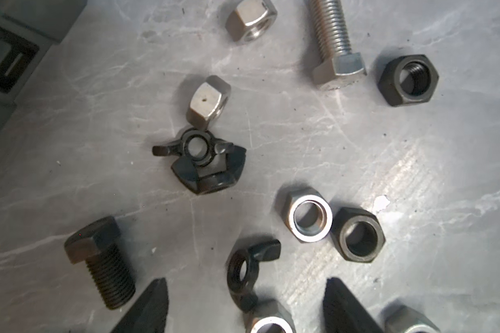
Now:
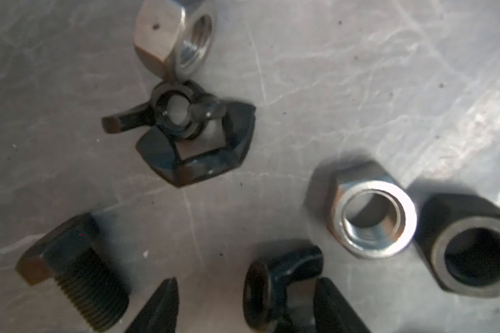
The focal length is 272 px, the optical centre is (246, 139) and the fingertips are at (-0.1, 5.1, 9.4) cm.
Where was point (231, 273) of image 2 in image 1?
[217, 262]
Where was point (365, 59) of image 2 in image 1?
[307, 130]
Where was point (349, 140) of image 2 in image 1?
[297, 174]
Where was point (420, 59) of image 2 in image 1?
[334, 133]
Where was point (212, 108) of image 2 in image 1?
[226, 146]
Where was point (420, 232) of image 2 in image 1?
[334, 226]
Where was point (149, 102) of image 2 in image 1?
[180, 140]
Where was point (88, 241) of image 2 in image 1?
[114, 237]
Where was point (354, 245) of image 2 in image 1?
[299, 234]
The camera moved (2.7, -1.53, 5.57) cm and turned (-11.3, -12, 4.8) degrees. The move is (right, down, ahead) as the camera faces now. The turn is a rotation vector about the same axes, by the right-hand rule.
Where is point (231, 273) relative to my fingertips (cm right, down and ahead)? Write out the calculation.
In image 1: (217, 262)
Lens distortion: small
With the camera's turn undone = (217, 262) rotated by (11.3, 12, -4.8) degrees = (282, 202)
Parallax in y = 202 − 273 = -71 px
Pixels from centre = 202 − 139 = 63 px
Depth = (focal length × move down − pixels from centre × move ahead) ÷ parallax = (272 × (-1.53) − 63 × 5.57) ÷ (-71) = (-416.16 − 350.91) ÷ (-71) = -767.07 ÷ (-71) = 10.8 cm
Right of the camera ≈ -0.6 cm
Down from the camera ≈ 5.0 cm
Offset = (right, down, depth) − fingertips = (-0.6, 5.0, 10.8) − (-0.1, 5.1, 9.4) = (-0.5, -0.1, 1.4) cm
If I closed now, would that point be between the fingertips? maybe
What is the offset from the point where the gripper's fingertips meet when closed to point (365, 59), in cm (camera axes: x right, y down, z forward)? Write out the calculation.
In image 1: (307, 130)
Lens distortion: small
With the camera's turn undone = (307, 130) rotated by (11.3, 12, -4.8) degrees = (370, 64)
Parallax in x = 370 − 365 = 5 px, too small to triangulate
Estimated depth ≈ 8.2 cm
Right of the camera = (x − centre x) × depth ÷ focal length = (365 − 246) × 8.2 ÷ 272 = 3.6 cm
Down from the camera = (y − centre y) × depth ÷ focal length = (59 − 139) × 8.2 ÷ 272 = -2.4 cm
Offset = (right, down, depth) − fingertips = (3.6, -2.4, 8.2) − (-0.1, 5.1, 9.4) = (3.7, -7.5, -1.2) cm
If I closed now, would that point be between the fingertips? no
